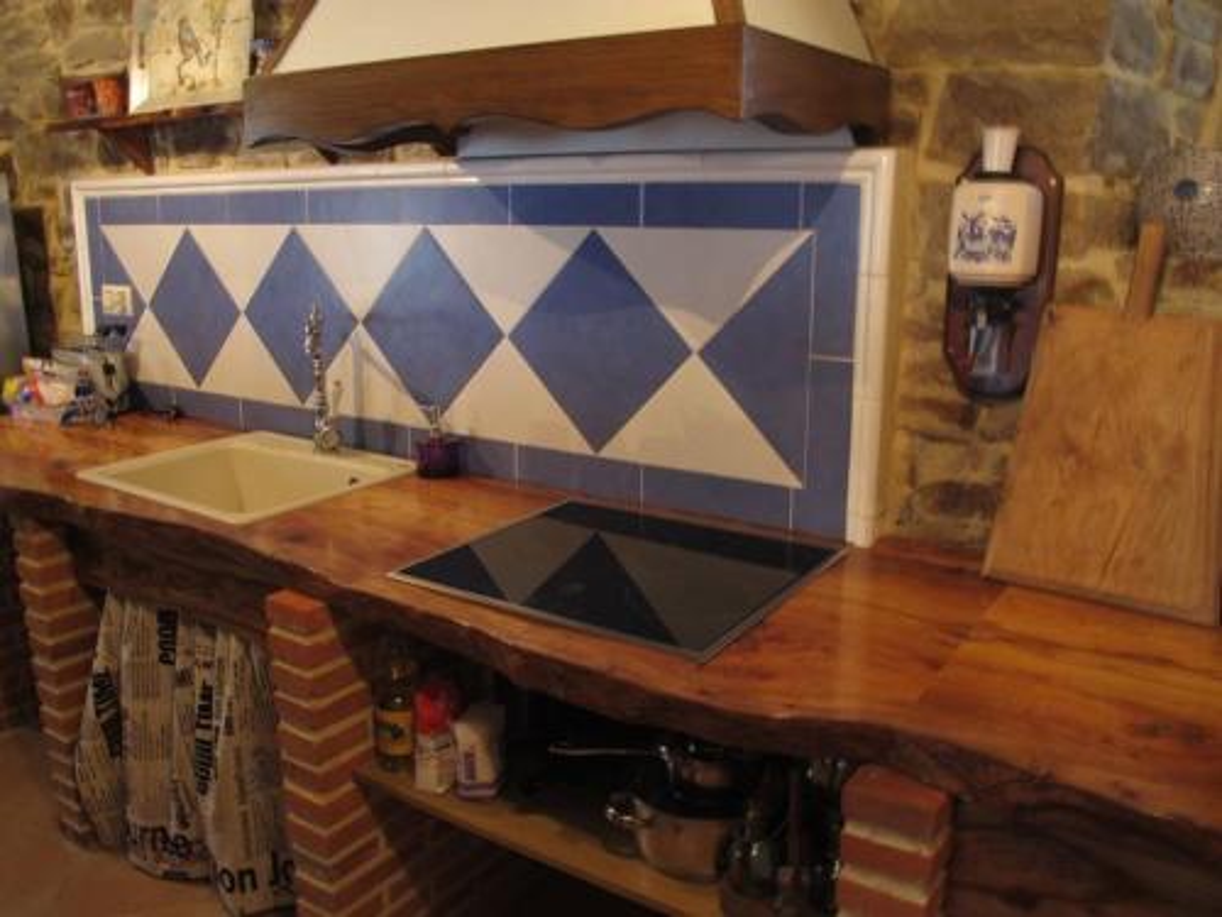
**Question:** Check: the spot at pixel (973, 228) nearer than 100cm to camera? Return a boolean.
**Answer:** False

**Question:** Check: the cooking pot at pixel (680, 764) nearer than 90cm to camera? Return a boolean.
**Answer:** False

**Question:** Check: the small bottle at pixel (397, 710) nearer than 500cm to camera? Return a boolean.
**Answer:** True

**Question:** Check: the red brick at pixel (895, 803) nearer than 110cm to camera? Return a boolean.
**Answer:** False

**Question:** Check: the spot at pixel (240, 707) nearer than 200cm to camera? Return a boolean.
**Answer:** False

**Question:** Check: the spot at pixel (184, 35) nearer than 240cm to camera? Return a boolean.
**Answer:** False

